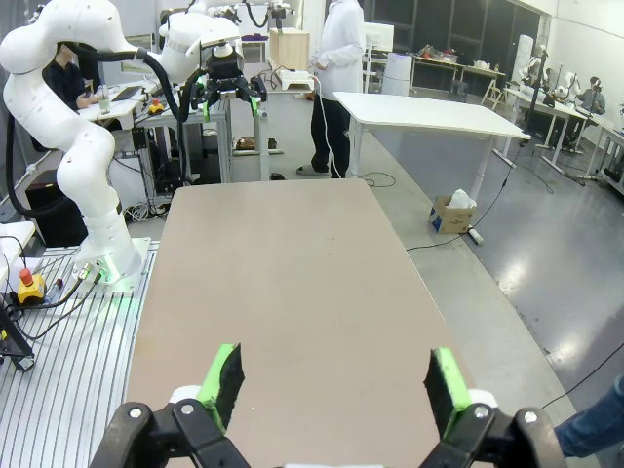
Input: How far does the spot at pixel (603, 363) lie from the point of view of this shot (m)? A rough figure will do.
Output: Somewhere near 1.5 metres.
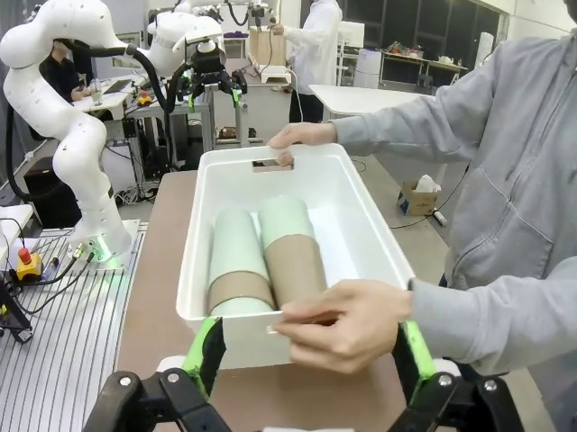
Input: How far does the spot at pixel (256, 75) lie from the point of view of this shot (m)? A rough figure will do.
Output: Somewhere near 2.1 metres.
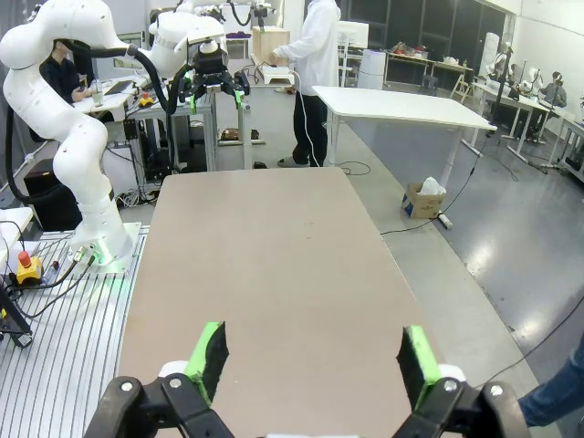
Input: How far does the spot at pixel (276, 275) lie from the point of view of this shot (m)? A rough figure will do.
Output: Somewhere near 0.7 metres.
